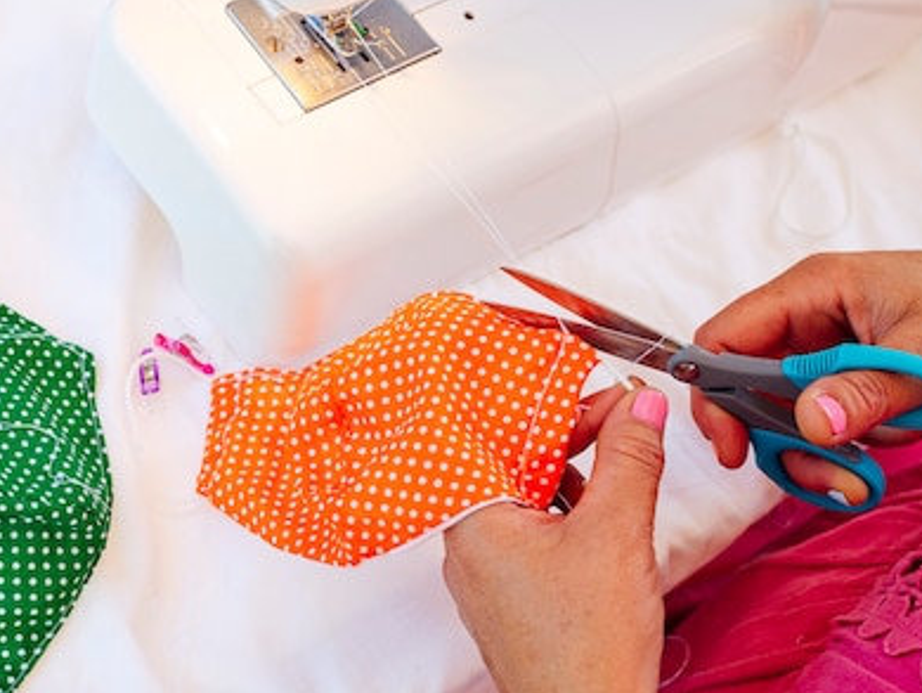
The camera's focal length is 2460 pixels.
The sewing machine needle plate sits 1.08 m from the camera.
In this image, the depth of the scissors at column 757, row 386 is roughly 1.03 m.
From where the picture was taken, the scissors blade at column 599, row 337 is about 1.07 m away.
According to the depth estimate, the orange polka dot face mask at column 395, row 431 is 1.04 m from the camera.
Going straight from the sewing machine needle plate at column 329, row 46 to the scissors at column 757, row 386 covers 0.24 m.
